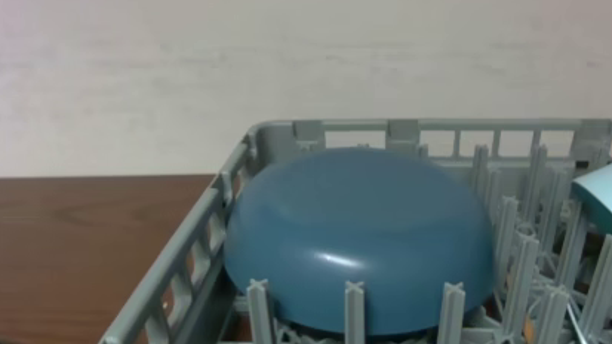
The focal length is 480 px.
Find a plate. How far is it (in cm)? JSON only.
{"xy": [357, 240], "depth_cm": 28.8}
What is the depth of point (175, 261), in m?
0.276
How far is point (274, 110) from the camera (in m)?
0.571
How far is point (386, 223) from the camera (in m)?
0.300
